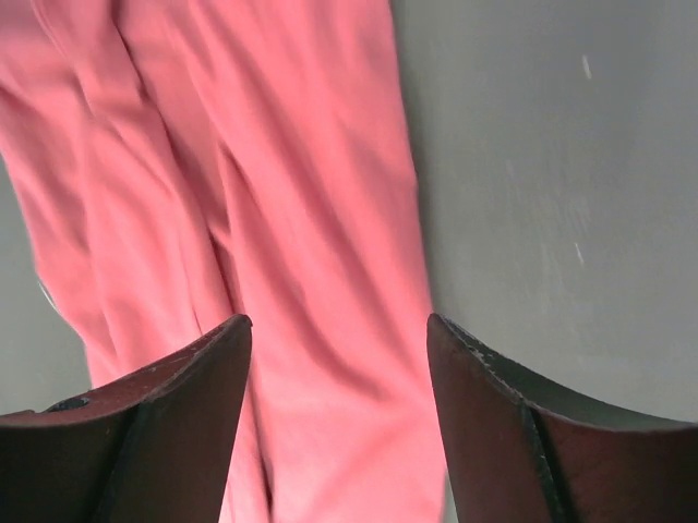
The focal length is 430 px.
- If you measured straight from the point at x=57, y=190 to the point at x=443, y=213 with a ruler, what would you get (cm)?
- Approx. 21.7 cm.
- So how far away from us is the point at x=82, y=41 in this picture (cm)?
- Approx. 21.2 cm.
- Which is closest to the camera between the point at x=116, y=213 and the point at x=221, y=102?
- The point at x=221, y=102.
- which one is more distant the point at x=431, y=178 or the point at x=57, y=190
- The point at x=57, y=190.
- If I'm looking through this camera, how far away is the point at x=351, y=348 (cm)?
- Approx. 23.5 cm.
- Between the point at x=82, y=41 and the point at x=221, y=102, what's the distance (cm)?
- Approx. 8.0 cm.
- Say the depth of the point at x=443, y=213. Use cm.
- Approx. 21.4 cm.
